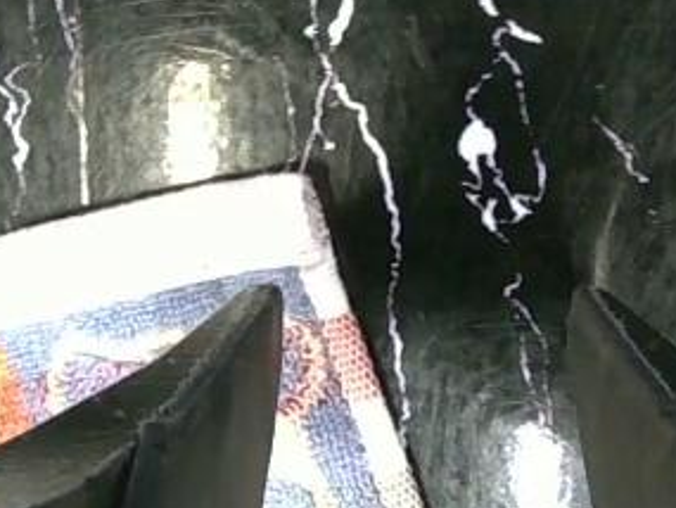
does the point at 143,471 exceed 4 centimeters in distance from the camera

Yes

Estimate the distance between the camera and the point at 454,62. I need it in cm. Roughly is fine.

15 centimeters

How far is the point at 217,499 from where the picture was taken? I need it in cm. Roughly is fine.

11 centimeters

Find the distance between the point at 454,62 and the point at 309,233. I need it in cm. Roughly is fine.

4 centimeters

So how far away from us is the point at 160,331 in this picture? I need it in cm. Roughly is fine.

17 centimeters

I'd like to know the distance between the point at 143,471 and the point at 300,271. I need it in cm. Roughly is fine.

8 centimeters

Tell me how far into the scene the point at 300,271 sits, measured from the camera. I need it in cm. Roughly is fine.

16 centimeters

